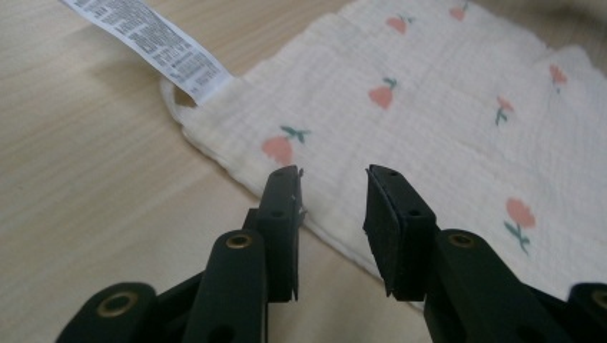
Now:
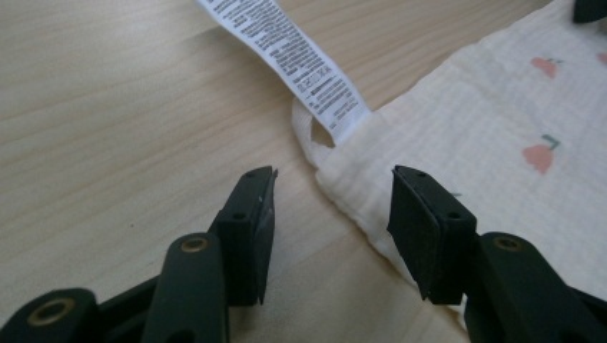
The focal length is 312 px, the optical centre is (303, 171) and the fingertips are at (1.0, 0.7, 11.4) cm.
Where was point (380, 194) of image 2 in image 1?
[236, 137]
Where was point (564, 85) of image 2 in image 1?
[414, 37]
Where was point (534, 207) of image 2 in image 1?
[376, 134]
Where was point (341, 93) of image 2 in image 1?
[202, 64]
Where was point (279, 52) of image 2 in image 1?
[139, 34]
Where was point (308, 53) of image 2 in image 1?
[167, 33]
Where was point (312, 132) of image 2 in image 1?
[176, 97]
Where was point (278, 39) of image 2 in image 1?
[137, 24]
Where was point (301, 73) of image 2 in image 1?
[161, 51]
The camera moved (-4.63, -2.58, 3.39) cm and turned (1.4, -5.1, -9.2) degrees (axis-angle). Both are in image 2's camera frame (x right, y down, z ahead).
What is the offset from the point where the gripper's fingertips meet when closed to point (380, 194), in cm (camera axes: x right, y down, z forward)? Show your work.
In image 1: (236, 137)
Lens distortion: small
With the camera's turn undone = (236, 137) rotated by (-1.4, 5.1, 9.2) degrees = (270, 137)
Disparity in x = 270 - 380 = -110 px
Pixels from centre = 270 - 303 = -33 px
Depth = (focal length * move right - pixels from centre * move ahead) / disparity = (312 * (-4.63) - (-33) * 3.39) / (-110) = (-1444.56 - (-111.87)) / (-110) = -1332.69 / (-110) = 12.1 cm
Right of the camera = (x - centre x) * depth / focal length = (380 - 303) * 12.1 / 312 = 3.0 cm
Down from the camera = (y - centre y) * depth / focal length = (194 - 171) * 12.1 / 312 = 0.9 cm
From the fingertips = (right, down, depth) - fingertips = (3.0, 0.9, 12.1) - (1.0, 0.7, 11.4) = (2.0, 0.2, 0.7) cm
Between the fingers? maybe
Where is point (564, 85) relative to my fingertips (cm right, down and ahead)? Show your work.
In image 1: (414, 37)
Lens distortion: small
With the camera's turn undone = (414, 37) rotated by (-1.4, 5.1, 9.2) degrees = (465, 63)
Disparity in x = 465 - 564 = -99 px
Pixels from centre = 465 - 303 = 162 px
Depth = (focal length * move right - pixels from centre * move ahead) / disparity = (312 * (-4.63) - 162 * 3.39) / (-99) = (-1444.56 - 549.18) / (-99) = -1993.74 / (-99) = 20.1 cm
Right of the camera: about 17.0 cm
Down from the camera: about -5.7 cm
From the fingertips = (right, down, depth) - fingertips = (17.0, -5.7, 20.1) - (1.0, 0.7, 11.4) = (16.0, -6.4, 8.7) cm
Between the fingers? no
